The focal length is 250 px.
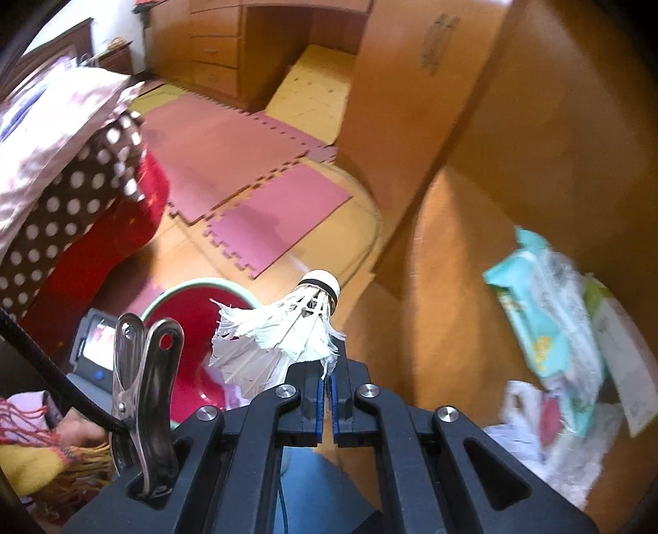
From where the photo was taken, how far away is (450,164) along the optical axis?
287 mm

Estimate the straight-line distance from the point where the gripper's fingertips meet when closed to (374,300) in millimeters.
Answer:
453

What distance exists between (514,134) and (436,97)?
285mm

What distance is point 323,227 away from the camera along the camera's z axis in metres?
0.793

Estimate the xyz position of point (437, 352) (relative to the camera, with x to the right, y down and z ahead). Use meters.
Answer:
(0.081, 0.057, 0.170)

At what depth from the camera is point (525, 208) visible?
0.802 ft

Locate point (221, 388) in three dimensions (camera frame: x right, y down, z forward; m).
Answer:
(-0.249, 0.261, 0.508)

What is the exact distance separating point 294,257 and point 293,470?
0.575 metres

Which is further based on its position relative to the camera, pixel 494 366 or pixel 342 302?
pixel 342 302

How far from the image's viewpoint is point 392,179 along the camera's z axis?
2.099 ft

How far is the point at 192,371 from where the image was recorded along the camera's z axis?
49.6 centimetres

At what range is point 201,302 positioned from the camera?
420 millimetres

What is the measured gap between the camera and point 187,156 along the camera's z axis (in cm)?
84.3

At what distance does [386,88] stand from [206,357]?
81.3 centimetres

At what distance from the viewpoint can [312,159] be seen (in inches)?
37.11

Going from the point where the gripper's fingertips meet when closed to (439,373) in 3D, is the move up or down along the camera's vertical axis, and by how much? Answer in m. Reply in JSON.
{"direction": "down", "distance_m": 0.035}

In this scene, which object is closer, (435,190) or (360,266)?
(435,190)

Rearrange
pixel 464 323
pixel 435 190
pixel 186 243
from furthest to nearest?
pixel 186 243, pixel 435 190, pixel 464 323

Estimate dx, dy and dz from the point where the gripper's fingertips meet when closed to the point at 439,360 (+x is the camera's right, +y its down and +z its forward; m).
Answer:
(0.081, 0.026, 0.038)

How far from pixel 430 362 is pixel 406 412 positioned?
0.110 m

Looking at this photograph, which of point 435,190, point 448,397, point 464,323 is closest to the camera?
point 448,397

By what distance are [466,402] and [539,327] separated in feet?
0.307

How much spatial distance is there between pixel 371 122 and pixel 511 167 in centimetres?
53.1

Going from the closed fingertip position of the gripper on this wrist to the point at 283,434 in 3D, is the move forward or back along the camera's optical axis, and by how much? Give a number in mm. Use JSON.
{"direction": "back", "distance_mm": 61}

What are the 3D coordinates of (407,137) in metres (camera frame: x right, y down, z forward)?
(0.196, -0.341, 0.539)

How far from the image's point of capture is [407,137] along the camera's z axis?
539 millimetres
